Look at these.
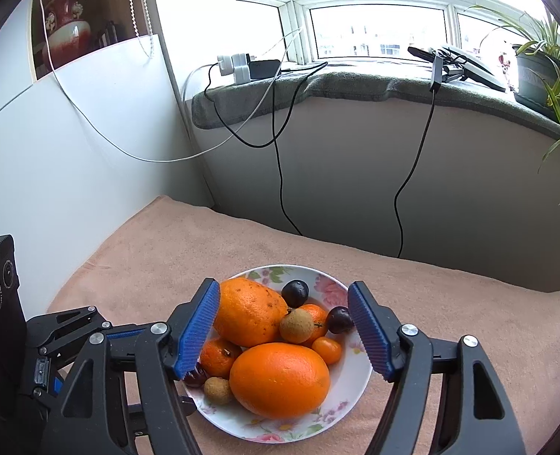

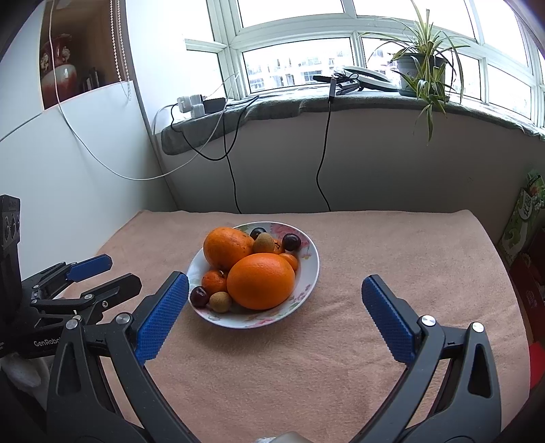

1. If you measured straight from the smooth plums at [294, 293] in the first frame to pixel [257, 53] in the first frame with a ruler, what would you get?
~88.7 centimeters
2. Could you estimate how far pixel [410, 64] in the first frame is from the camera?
~66.3 centimeters
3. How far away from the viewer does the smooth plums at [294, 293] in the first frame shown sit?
~20.8 centimeters
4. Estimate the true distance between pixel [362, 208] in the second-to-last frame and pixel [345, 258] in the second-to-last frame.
~15.1 centimeters
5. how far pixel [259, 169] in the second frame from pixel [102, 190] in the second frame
~41.7 centimeters
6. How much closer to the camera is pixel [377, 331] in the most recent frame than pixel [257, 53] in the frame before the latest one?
51.6 centimeters
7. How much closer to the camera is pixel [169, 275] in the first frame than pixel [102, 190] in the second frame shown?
9.5 centimeters
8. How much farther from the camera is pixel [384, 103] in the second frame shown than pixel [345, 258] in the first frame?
7.6 centimeters
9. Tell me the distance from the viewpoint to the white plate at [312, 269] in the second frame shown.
~24.1 centimeters
